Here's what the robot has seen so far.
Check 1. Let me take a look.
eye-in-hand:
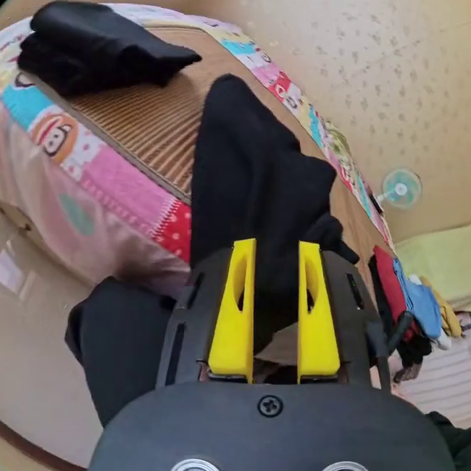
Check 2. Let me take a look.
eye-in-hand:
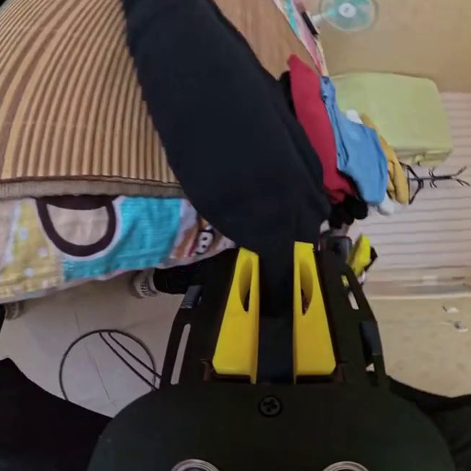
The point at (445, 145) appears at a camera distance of 100.5 cm.
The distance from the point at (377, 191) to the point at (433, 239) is 197.7 cm.
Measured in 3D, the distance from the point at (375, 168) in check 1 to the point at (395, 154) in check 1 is 21.2 cm.
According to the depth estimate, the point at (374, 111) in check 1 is 112.2 cm from the camera.
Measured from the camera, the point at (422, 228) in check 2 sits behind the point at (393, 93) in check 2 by 31.4 cm.
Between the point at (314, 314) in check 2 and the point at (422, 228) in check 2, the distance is 233.6 cm.
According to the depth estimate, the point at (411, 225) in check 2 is 156.2 cm from the camera.
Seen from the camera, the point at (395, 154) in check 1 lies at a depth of 125.7 cm.
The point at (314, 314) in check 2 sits 7.3 cm from the camera.
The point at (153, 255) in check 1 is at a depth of 25.4 cm.
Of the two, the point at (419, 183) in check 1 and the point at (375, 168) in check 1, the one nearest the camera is the point at (419, 183) in check 1.
